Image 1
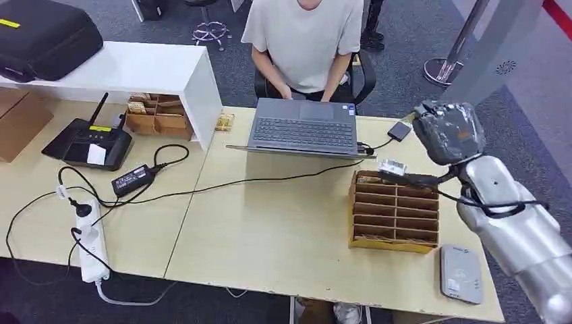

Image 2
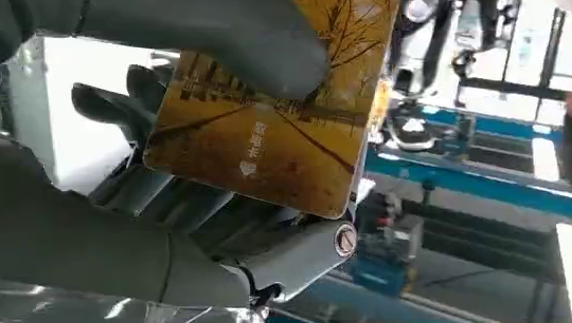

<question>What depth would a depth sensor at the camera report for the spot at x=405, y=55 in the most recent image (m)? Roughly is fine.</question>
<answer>1.7</answer>
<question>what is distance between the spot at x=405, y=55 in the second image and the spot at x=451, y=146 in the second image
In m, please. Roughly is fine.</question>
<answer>2.7</answer>
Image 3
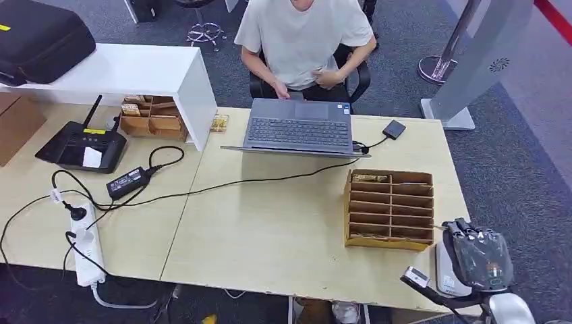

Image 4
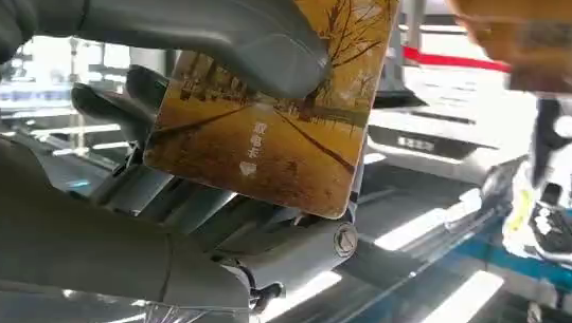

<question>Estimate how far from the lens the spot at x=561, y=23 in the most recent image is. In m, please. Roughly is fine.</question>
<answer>0.2</answer>
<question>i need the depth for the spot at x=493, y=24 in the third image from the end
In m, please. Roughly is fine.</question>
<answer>3.7</answer>
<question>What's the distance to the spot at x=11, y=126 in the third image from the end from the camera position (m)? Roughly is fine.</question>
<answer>3.4</answer>
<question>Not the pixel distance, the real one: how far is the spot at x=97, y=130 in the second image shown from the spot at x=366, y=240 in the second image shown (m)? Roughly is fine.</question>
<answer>2.2</answer>
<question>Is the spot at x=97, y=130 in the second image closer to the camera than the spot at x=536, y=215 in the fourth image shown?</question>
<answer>no</answer>
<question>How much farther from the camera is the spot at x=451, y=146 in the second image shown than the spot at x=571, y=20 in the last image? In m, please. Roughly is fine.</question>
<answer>4.0</answer>
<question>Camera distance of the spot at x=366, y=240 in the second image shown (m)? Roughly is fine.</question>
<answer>2.2</answer>
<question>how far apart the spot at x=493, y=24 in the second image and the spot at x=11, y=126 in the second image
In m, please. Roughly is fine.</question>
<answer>3.9</answer>
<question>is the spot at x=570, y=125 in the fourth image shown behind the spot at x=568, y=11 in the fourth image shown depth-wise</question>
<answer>yes</answer>
